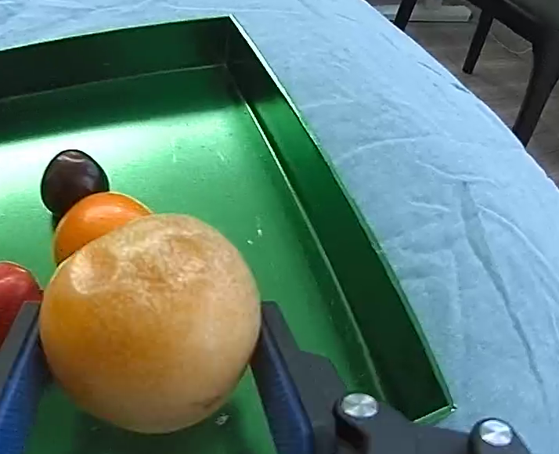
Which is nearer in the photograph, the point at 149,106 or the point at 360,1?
the point at 149,106

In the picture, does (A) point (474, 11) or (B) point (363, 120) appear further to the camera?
(A) point (474, 11)

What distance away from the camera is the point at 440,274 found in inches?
7.19

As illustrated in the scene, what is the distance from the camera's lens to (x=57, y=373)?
0.298ft

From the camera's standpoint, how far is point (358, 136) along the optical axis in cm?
22.8

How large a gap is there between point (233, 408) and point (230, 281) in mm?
68

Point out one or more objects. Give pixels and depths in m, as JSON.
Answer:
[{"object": "green tray", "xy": [164, 99], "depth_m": 0.237}, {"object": "large pale orange", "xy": [151, 335], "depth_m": 0.085}]

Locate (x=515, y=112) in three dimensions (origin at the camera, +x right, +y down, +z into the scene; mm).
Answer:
(724, -312, 1290)

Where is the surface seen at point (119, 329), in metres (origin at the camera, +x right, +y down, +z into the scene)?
(-0.029, 0.019, 0.084)

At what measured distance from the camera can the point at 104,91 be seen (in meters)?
0.235

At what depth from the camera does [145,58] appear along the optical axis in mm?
240

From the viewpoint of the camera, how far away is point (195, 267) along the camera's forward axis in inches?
3.62

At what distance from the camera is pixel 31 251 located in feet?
0.550

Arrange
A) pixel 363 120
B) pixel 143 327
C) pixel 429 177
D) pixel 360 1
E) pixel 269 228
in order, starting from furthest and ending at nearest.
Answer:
pixel 360 1
pixel 363 120
pixel 429 177
pixel 269 228
pixel 143 327

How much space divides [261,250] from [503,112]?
1.321 meters

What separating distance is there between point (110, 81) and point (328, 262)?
0.501ft

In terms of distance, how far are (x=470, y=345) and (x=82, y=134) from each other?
7.60 inches

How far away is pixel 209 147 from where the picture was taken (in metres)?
0.218
